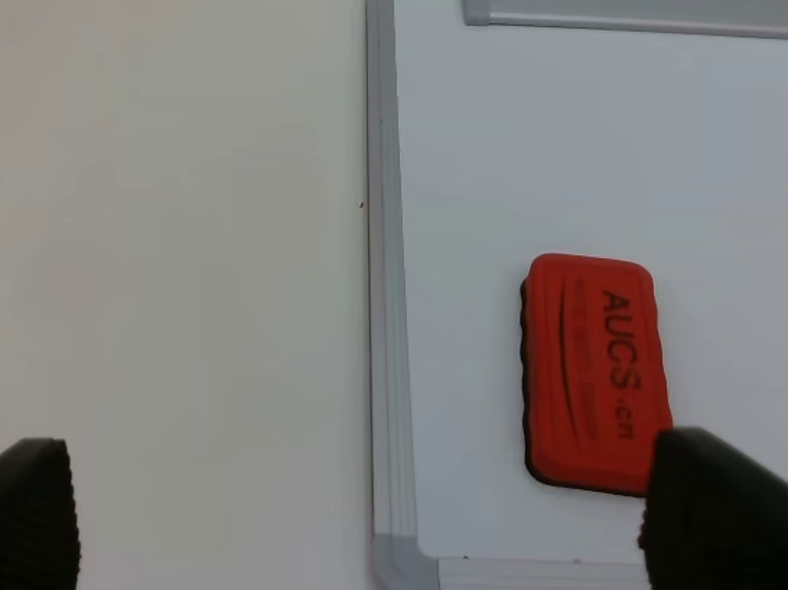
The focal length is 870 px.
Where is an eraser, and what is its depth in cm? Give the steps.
Position in the image: (589, 365)
Endpoints: (523, 377), (665, 374)
Apparent size = √((665 - 523)² + (377 - 374)²) = 142 px
True size ≈ 6.1 cm
Depth = focal length · true size / apparent size = 870 · 6.1 / 142 = 37.4 cm
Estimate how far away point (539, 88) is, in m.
0.522
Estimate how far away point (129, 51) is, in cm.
52.5
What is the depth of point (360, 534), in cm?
35.2
